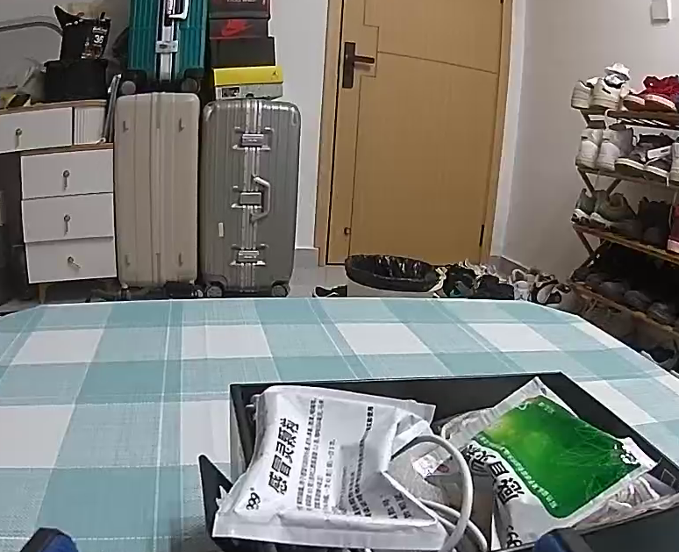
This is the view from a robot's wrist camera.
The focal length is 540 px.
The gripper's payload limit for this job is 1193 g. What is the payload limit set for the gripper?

1193 g

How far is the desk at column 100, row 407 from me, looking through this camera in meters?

0.33

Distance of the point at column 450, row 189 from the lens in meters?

2.63

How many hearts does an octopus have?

An octopus has three hearts.

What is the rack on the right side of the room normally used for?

It is used for storing shoes.

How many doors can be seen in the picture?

There is one door.

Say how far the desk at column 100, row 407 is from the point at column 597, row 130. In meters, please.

1.81

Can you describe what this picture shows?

A table with a checked cloth holds an open dark box of medicine packets and a white cable, with suitcases, a wooden door, a bin and a shoe rack behind it.

